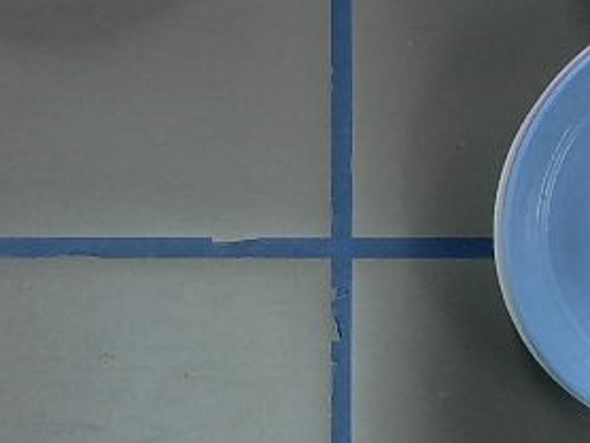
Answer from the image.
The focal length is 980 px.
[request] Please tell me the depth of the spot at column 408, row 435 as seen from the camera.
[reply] 48.7 cm
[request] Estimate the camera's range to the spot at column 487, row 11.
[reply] 47.4 cm
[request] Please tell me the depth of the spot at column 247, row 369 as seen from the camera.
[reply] 49.3 cm
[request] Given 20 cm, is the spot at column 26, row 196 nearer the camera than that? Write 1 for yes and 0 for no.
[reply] 0
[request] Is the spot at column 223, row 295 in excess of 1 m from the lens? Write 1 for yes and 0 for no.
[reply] 0
